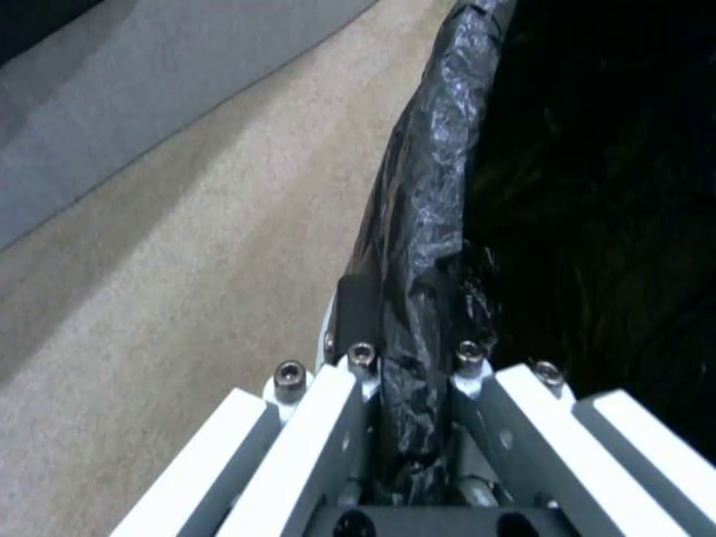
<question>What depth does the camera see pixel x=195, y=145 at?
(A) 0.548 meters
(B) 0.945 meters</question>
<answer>A</answer>
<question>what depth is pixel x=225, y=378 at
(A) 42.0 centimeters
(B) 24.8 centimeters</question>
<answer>A</answer>
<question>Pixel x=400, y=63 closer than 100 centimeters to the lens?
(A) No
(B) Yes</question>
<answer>B</answer>
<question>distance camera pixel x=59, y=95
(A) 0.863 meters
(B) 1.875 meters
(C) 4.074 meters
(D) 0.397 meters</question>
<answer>D</answer>
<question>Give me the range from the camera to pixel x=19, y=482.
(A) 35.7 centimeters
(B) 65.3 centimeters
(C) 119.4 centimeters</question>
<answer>A</answer>
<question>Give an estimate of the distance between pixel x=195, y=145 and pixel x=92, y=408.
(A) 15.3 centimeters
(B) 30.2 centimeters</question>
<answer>B</answer>
